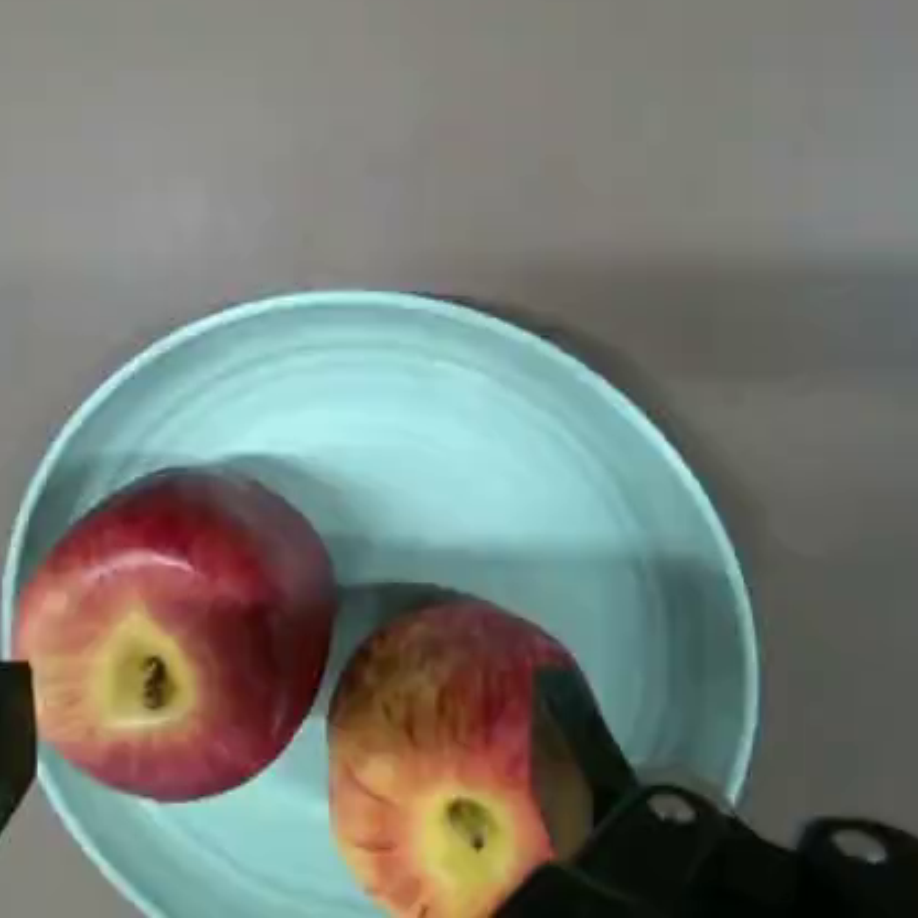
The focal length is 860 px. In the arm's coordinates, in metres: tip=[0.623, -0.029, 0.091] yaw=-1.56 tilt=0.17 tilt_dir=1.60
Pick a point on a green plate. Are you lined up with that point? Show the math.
Green plate: pixel (627, 521)
Spot straight below the gripper: (361, 540)
Error right in the picture ≈ 0.071 m
Error up in the picture ≈ 0.010 m
Picture right, in the arm's axes = (cos(yaw), sin(yaw)) = (cos(-1.56), sin(-1.56)) = (0.011, -1.000)
Picture up, in the arm's axes = (-sin(yaw), cos(yaw)) = (1.000, 0.011)
Move = error right × picture right + error up × picture up = 0.071 × (0.011, -1.000) + 0.010 × (1.000, 0.011) = (0.011, -0.071) m
New position = tip + move = (0.623, -0.029) + (0.011, -0.071) = (0.634, -0.100) m
Length of the move = √(0.011² + (-0.071)²) = 0.072 m
Lined up (within 0.02 m)? 0.072 ≥ 0.02, so no
